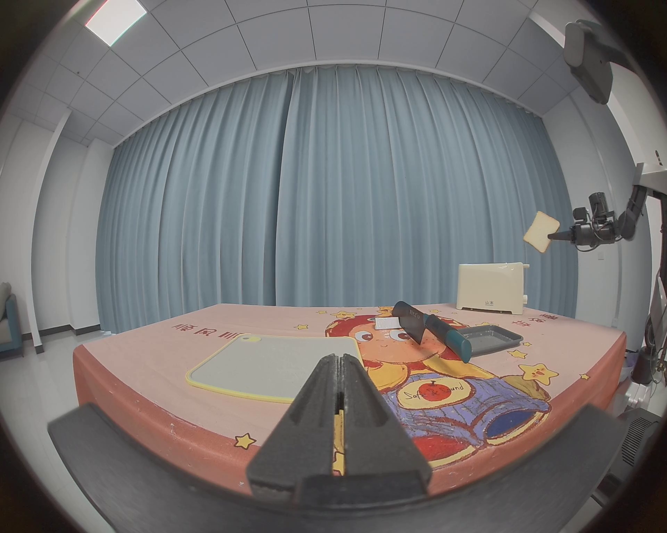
Please compute the straight-line distance between the surface at column 252, row 212 and the surface at column 388, row 371.
Answer:
Roughly 1.248 m
Distance of the surface at column 378, row 125 from the lens?
Answer:
Roughly 1.153 m
Can you tell me which is farther away, the surface at column 318, row 339 or the surface at column 456, row 172?
Answer:
The surface at column 456, row 172
